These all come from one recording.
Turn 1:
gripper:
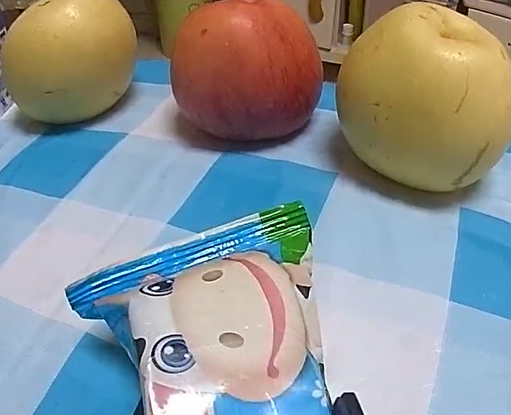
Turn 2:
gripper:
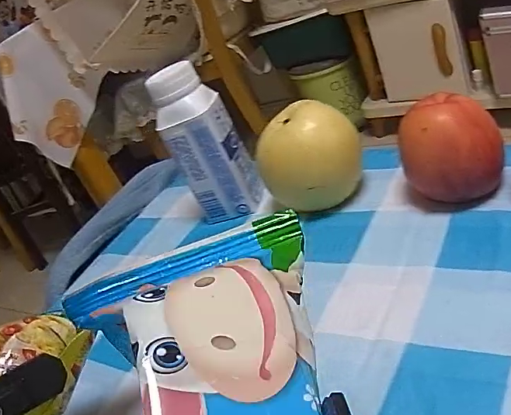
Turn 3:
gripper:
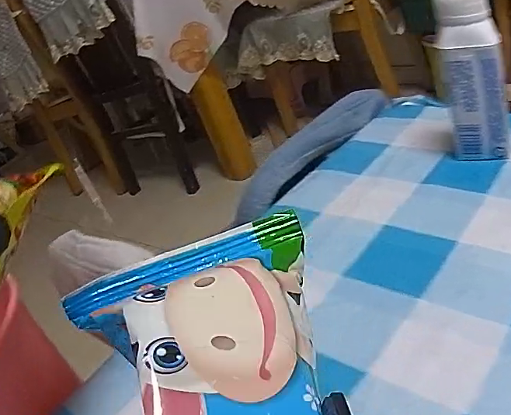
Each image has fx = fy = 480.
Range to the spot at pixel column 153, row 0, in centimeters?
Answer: roughly 120.6 centimeters
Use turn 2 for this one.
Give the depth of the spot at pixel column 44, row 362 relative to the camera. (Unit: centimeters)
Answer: roughly 18.1 centimeters
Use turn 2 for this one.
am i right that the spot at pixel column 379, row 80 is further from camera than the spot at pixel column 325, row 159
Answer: yes
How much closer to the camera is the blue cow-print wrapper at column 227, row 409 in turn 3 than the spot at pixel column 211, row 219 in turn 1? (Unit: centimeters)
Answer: 9.2 centimeters
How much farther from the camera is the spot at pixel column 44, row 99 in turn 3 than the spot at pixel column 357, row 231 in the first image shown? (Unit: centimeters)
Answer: 159.1 centimeters
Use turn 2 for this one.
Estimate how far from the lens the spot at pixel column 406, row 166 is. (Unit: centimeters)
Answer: roughly 30.7 centimeters
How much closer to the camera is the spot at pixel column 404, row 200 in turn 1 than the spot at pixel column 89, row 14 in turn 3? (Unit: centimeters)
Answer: 99.5 centimeters
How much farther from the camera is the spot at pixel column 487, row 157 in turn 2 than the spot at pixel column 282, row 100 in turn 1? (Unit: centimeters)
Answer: 6.5 centimeters
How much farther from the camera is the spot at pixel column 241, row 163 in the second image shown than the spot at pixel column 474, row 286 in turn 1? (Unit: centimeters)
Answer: 23.4 centimeters
